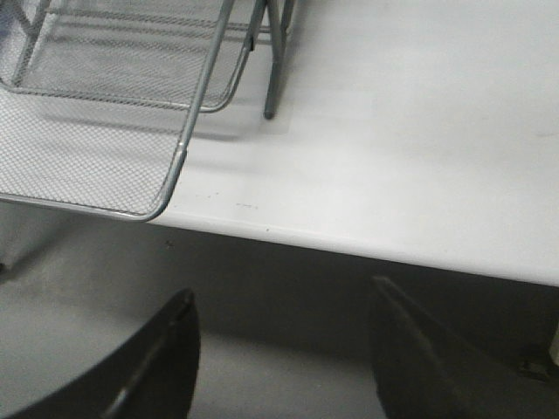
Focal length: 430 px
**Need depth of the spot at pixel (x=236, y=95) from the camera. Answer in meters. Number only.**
0.434

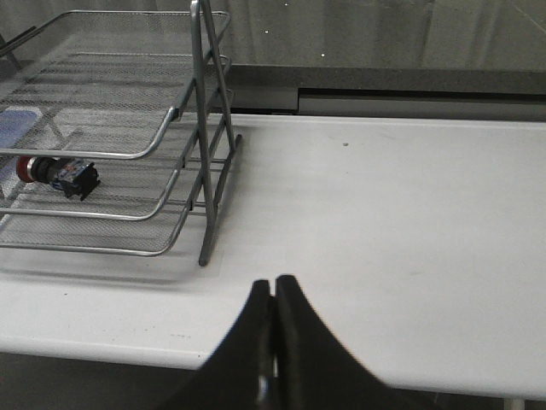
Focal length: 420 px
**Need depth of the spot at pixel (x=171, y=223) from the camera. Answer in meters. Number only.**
0.534

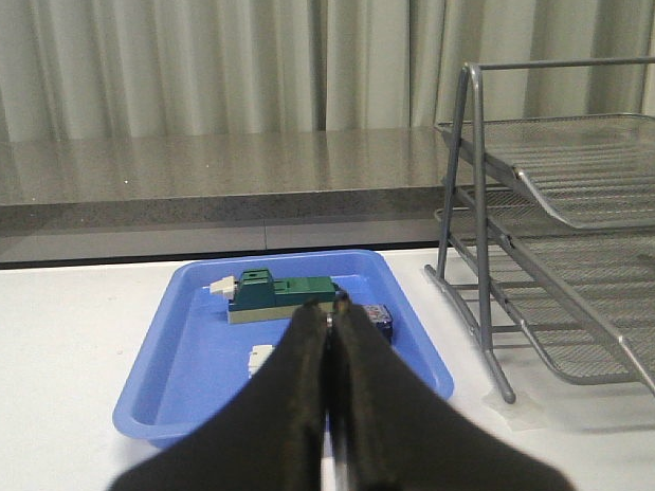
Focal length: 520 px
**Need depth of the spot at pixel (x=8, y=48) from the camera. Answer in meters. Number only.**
1.190

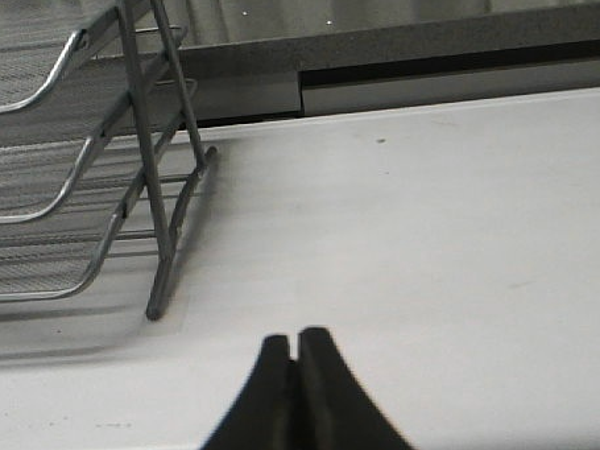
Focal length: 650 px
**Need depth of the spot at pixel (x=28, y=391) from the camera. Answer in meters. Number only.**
0.397

